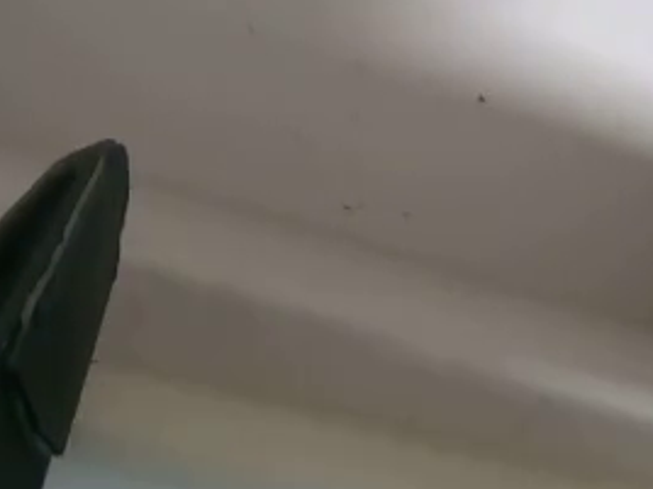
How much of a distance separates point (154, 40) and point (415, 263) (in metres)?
0.118

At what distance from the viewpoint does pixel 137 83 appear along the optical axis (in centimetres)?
26.6

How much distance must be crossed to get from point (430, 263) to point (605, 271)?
0.225ft

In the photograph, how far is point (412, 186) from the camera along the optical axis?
281 mm

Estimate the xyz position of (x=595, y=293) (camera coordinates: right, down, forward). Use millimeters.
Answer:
(103, 19, 297)

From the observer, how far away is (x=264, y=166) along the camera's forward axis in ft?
0.906

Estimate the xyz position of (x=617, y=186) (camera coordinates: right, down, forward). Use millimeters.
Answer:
(109, -22, 287)

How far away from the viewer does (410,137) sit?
0.907 ft

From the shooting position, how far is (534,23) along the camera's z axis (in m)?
0.271

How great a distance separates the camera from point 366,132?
27.5 centimetres

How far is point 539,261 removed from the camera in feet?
0.960

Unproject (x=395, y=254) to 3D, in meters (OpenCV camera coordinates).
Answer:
(0.026, 0.003, 0.285)

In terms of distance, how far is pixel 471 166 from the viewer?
28.1cm

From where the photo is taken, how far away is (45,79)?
264 mm

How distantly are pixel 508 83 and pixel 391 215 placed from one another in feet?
0.206

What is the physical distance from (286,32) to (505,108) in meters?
0.082

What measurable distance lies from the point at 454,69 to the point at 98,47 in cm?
12.0
